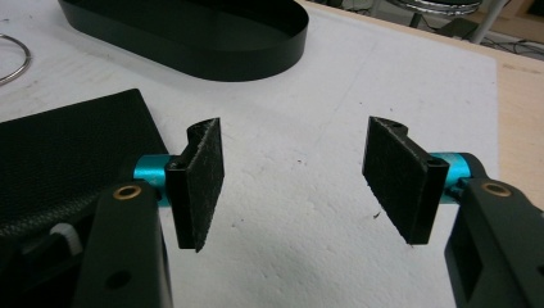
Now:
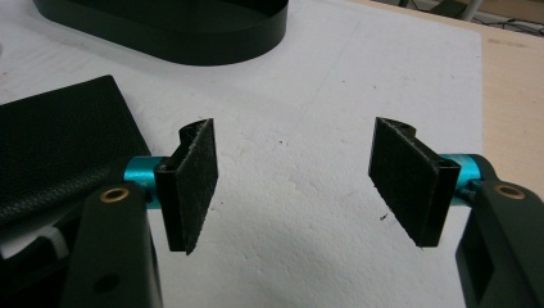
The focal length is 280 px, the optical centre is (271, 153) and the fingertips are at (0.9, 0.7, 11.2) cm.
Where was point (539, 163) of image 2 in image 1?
out of view
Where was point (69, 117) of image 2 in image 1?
[98, 128]
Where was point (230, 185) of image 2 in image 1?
[250, 202]
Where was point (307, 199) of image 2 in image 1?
[325, 220]
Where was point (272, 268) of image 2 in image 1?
[291, 289]
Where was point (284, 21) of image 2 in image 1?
[303, 40]
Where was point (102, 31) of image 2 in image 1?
[127, 43]
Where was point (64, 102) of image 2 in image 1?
[94, 112]
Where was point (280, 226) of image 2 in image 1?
[299, 246]
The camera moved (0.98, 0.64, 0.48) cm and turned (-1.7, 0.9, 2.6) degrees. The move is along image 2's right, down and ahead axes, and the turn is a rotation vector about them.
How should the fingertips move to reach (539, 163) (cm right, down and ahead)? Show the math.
Match in image 1: out of view, so can't triangulate
Estimated depth ≈ 18.3 cm
Right of the camera ≈ 17.7 cm
Down from the camera ≈ 0.7 cm
From the fingertips = (right, down, depth) - fingertips = (17.7, 0.7, 18.3) - (0.9, 0.7, 11.2) = (16.8, 0.0, 7.1) cm
Between the fingers? no
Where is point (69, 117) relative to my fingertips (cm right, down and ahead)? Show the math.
Match in image 1: (98, 128)
Lens distortion: small
Without the rotation = (98, 128) rotated by (1.7, -0.9, -2.6) degrees = (90, 127)
Shift in x = 90 - 69 = 21 px
Pixels from centre = 90 - 271 = -181 px
Depth = (focal length * move right - pixels from centre * move ahead) / shift = (280 * 0.98 - (-181) * 0.48) / 21 = (274.4 - (-86.88)) / 21 = 361.28 / 21 = 17.2 cm
Right of the camera = (x - centre x) * depth / focal length = (69 - 271) * 17.2 / 280 = -12.4 cm
Down from the camera = (y - centre y) * depth / focal length = (117 - 153) * 17.2 / 280 = -2.2 cm
From the fingertips = (right, down, depth) - fingertips = (-12.4, -2.2, 17.2) - (0.9, 0.7, 11.2) = (-13.3, -2.9, 6.0) cm
Between the fingers? no
